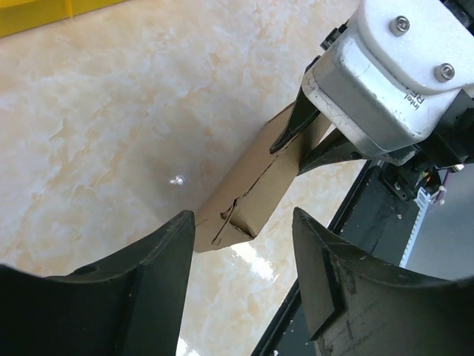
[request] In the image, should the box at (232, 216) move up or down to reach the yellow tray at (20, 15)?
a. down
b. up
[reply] b.
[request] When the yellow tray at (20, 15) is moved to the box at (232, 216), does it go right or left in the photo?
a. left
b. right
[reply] b.
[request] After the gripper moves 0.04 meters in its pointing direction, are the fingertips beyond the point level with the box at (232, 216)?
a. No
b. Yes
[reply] b.
